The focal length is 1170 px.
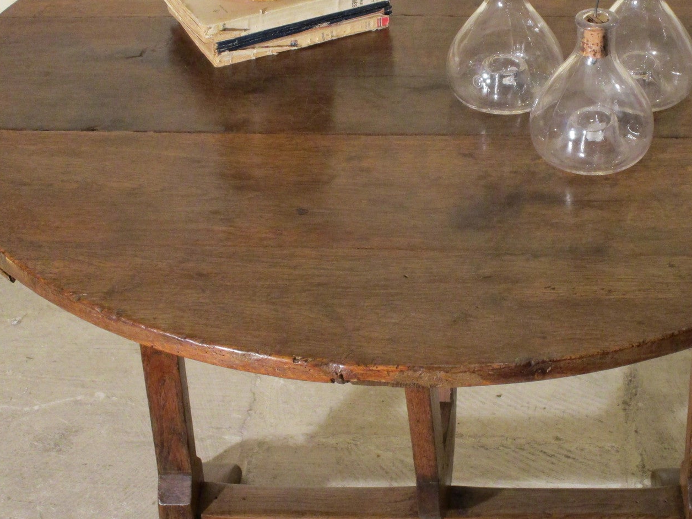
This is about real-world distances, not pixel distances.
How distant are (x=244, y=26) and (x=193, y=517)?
24.3 inches

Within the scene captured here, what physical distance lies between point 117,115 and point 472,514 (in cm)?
65

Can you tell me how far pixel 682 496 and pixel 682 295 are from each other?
2.02 ft

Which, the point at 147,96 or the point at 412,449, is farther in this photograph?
the point at 412,449

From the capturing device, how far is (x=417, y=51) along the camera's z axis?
1236mm

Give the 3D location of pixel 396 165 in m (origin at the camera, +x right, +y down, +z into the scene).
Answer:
(0.05, -0.08, 1.05)

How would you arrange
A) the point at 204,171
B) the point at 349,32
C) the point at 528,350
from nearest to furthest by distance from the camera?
1. the point at 528,350
2. the point at 204,171
3. the point at 349,32

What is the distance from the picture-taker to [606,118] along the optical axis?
1.01m

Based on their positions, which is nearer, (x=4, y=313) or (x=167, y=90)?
(x=167, y=90)

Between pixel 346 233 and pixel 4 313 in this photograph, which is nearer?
pixel 346 233

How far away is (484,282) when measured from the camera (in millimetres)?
893

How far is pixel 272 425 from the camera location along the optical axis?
182 centimetres

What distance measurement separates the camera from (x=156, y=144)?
1098mm

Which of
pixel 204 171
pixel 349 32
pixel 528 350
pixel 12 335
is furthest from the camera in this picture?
pixel 12 335

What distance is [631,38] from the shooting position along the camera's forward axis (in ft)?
3.70

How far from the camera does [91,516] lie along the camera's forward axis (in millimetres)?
1690

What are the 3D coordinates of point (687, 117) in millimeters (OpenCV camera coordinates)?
(326, -135, 1095)

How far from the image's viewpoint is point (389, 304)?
0.88 meters

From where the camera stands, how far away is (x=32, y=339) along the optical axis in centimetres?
200

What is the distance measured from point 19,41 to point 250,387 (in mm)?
774

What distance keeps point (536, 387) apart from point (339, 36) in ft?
2.60

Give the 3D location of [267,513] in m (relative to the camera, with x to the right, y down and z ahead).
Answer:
(-0.10, 0.31, 1.46)

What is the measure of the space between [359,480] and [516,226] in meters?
0.84
